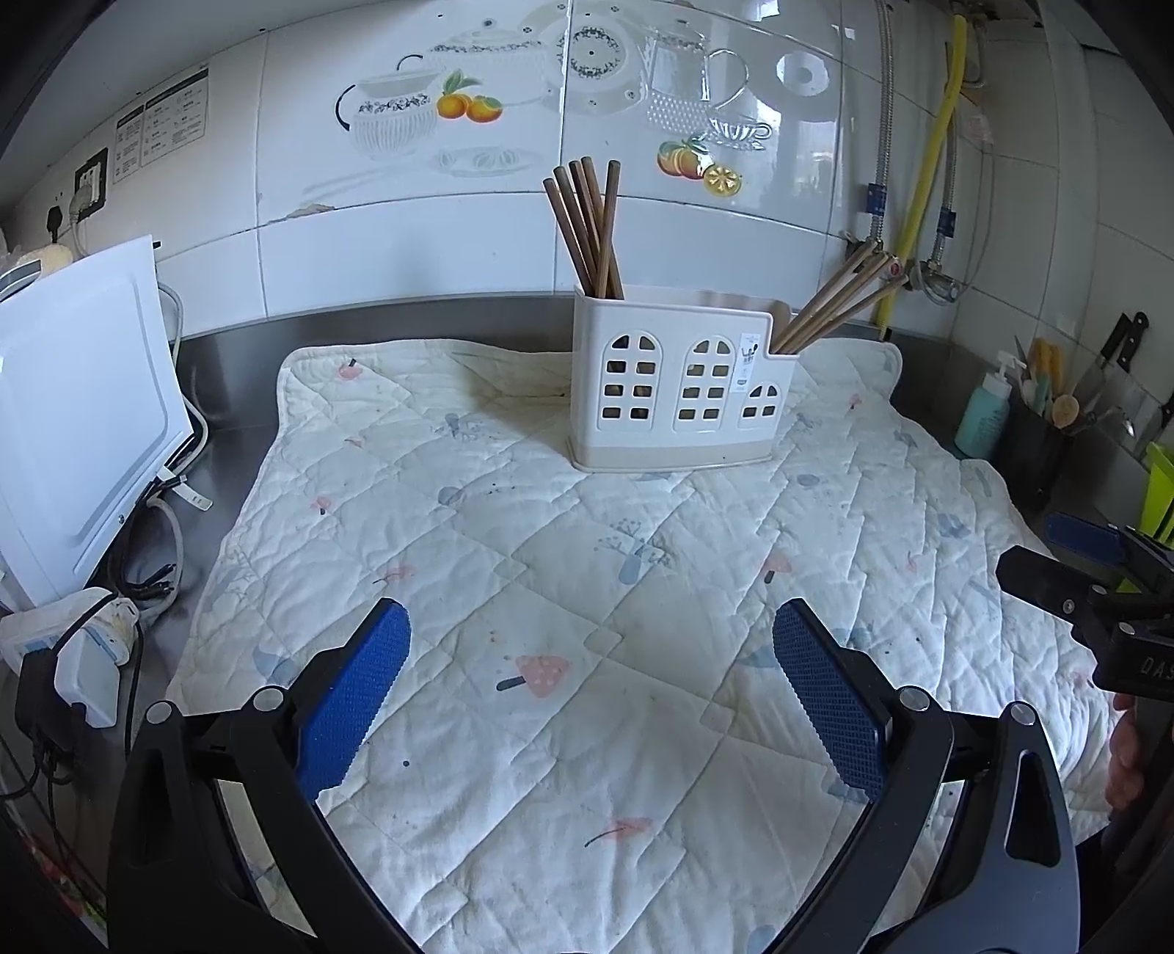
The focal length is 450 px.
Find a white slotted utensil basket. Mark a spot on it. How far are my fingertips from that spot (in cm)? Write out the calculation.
Where the fingertips would meet: at (590, 592), depth ≈ 13.1 cm
White slotted utensil basket: at (674, 376), depth ≈ 33.6 cm
Ahead = object depth − fingertip depth = 33.6 − 13.1 = 20.5 cm
Right of the fingertips ≈ 6.3 cm
Down from the fingertips ≈ -11.0 cm
Straight-line distance = √(ahead² + right² + down²) = √(20.5² + 6.3² + (-11.0)²) = 24.1 cm
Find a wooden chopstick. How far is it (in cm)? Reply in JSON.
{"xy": [552, 190], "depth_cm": 23.9}
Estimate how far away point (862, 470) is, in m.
0.40
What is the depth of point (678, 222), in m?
0.42
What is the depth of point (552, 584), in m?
0.27
